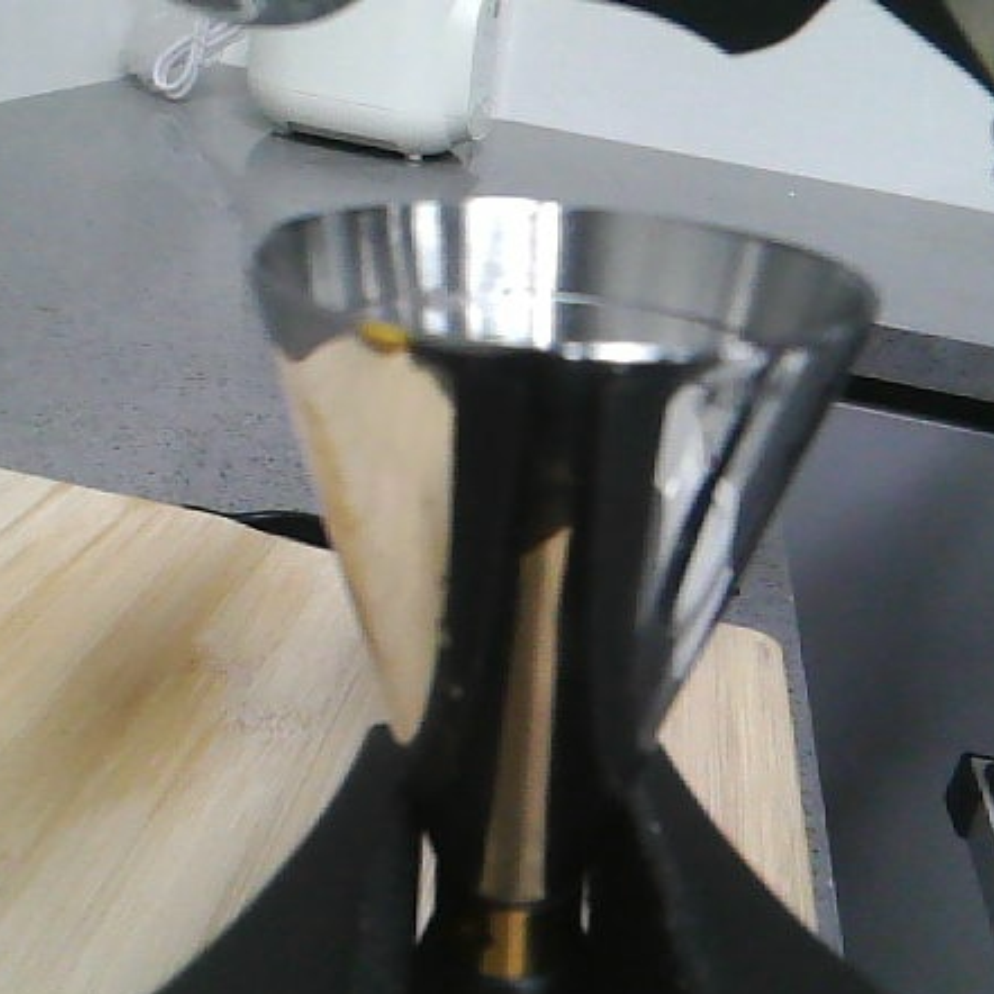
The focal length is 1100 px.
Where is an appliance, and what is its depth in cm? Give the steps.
Position in the image: (383, 73)
Edge pixels: (248, 79), (491, 79)
Span in the image = 491 - 248 = 243 px
Actual span ≈ 21.6 cm
Distance from the camera = focal length * actual span / span in the image = 1100 * 21.6 / 243 = 97.8 cm
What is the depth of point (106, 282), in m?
0.587
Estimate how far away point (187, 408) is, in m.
0.466
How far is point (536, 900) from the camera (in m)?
0.089
